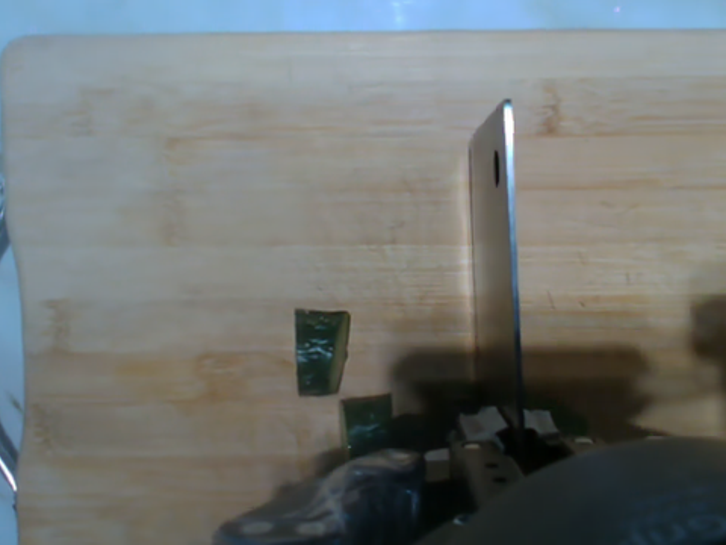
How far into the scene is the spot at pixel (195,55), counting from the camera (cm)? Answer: 25.4 centimeters
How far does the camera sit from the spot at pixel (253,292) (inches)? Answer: 10.2 inches
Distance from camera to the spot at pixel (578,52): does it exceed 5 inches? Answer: yes
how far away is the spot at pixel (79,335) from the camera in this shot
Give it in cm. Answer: 26.2 centimeters
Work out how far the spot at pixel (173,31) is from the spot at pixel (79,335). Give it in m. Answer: 0.123 meters
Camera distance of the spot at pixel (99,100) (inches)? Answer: 10.1 inches
